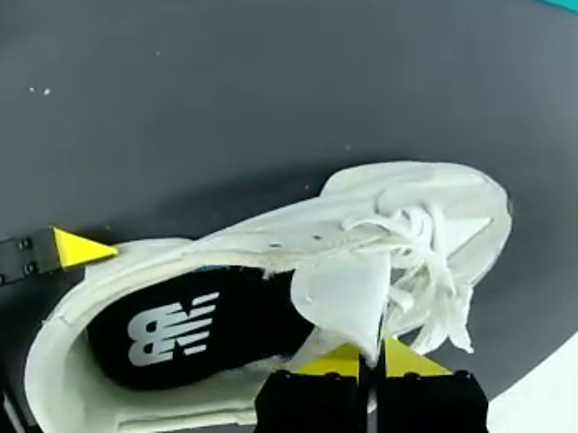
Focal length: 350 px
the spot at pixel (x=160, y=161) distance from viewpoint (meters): 0.208
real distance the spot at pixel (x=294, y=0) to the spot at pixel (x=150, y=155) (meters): 0.148
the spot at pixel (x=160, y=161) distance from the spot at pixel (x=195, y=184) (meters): 0.027
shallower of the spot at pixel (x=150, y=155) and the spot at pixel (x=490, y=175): spot at pixel (x=150, y=155)
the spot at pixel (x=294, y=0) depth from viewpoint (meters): 0.225
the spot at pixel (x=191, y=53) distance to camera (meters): 0.211
